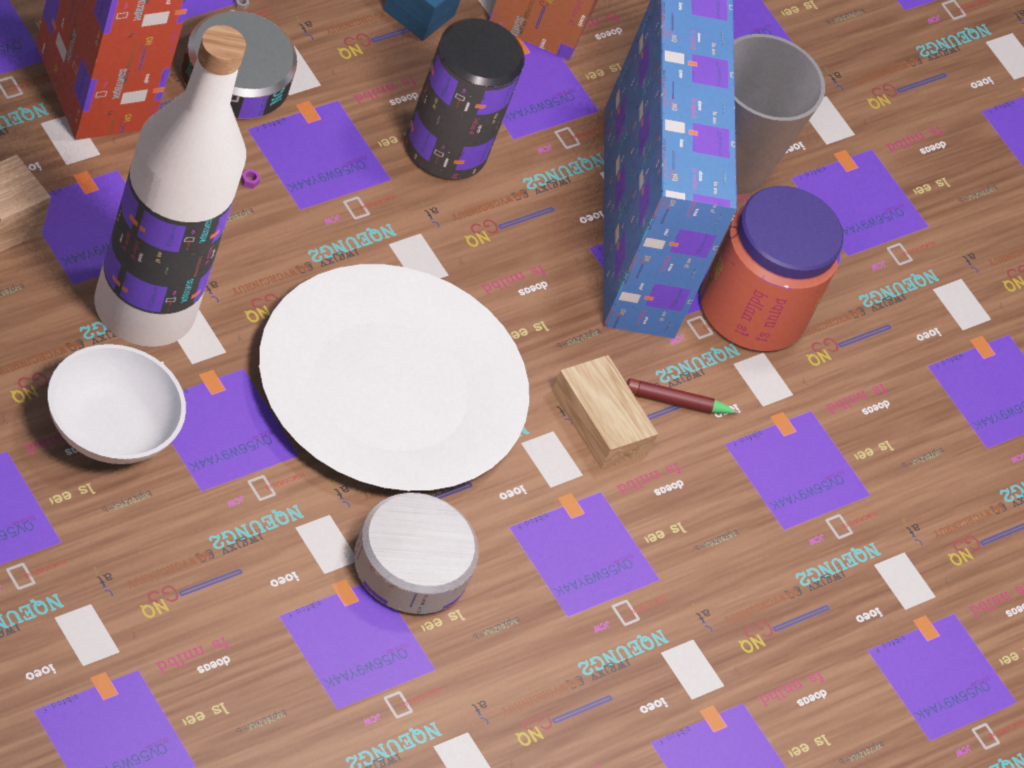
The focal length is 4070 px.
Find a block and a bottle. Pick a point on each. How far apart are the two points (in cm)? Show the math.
Block: pixel (604, 412), depth ≈ 300.3 cm
Bottle: pixel (175, 203), depth ≈ 283.4 cm
Offset in the image plane ≈ 33.6 cm
Depth offset = 300.3 - 283.4 = 16.9 cm
Distance = sqrt(offset in the image plane^2 + depth offset^2) = sqrt(33.6^2 + 16.9^2) = 37.6 cm
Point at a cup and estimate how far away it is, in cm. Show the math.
Location: (770, 103)
Edge pixels: (735, 113), (813, 113)
Size in the image = 813 - 735 = 78 px
Physical size ≈ 6.1 cm
Depth = focal length * physical size / size in the image = 4070 * 6.1 / 78 = 318.3 cm
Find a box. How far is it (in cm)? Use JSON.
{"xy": [668, 164], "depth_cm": 297.4}
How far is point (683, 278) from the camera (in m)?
3.034
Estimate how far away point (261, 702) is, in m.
2.814
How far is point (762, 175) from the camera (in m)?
3.179
